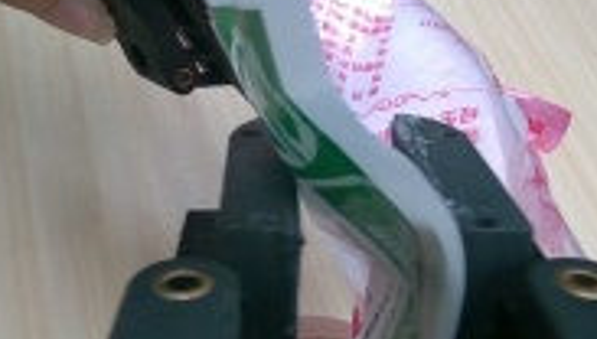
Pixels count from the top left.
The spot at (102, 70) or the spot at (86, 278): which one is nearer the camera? spot at (86, 278)
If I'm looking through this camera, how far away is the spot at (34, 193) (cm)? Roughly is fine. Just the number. 27
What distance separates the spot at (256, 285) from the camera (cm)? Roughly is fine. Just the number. 8
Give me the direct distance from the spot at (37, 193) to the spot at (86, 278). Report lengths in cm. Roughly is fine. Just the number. 4
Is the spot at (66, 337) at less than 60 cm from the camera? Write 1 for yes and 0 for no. 1
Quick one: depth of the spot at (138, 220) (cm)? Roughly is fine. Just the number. 28
